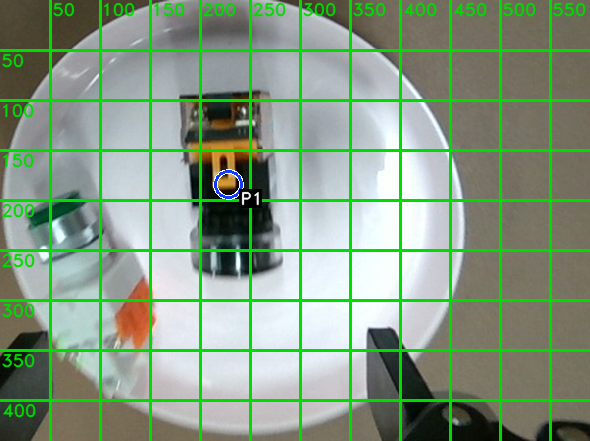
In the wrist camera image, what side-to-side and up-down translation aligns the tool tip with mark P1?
0.2 inches to the right and 1.7 inches up should do it.
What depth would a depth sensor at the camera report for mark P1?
Estimated at 7.1 inches.
